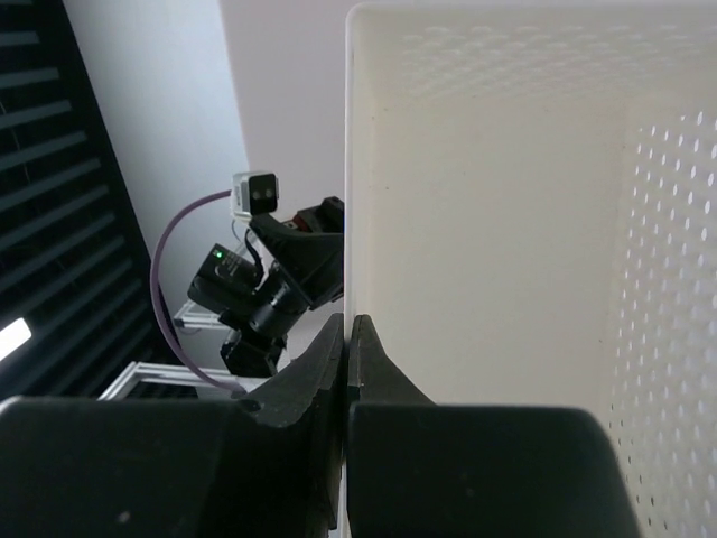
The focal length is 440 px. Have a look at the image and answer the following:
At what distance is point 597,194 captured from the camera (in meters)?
0.20

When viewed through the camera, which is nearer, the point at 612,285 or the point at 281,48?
the point at 612,285

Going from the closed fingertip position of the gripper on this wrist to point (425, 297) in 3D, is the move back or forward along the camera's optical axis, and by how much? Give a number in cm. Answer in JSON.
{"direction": "forward", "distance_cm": 6.4}

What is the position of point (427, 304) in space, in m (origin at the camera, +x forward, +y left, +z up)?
(0.213, -0.028, -0.019)

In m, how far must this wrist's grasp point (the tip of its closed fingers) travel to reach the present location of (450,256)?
0.08

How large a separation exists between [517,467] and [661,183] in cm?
19.5

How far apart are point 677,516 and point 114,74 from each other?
2.21 metres

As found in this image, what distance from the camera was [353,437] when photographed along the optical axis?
0.105ft

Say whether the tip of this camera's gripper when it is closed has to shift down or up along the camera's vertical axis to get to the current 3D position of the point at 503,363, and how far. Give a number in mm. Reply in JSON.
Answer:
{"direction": "down", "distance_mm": 29}

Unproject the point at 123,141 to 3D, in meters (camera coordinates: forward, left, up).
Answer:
(1.955, 1.098, 0.556)

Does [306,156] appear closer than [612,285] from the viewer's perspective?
No

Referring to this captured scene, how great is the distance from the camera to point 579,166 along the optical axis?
19.7 centimetres

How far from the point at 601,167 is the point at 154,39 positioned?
1.98m

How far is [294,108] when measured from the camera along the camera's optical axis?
70.3 centimetres

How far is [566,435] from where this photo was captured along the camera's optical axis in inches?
1.26

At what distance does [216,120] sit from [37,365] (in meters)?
1.24

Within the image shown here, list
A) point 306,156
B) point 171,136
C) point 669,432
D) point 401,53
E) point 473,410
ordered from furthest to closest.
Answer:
point 171,136
point 306,156
point 669,432
point 401,53
point 473,410

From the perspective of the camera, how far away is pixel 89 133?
74.91 inches

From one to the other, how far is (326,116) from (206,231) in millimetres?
1505

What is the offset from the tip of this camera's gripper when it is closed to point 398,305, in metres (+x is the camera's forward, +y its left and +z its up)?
(0.065, -0.020, 0.000)

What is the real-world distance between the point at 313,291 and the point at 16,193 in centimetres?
178.9

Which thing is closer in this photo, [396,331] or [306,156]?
[396,331]

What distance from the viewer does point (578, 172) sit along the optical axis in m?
0.20

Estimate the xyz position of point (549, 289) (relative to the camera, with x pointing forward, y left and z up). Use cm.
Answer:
(20.9, -8.6, -1.1)

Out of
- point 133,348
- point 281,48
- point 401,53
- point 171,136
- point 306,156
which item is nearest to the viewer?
point 401,53

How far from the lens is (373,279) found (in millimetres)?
212

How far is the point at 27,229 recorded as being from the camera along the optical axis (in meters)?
1.67
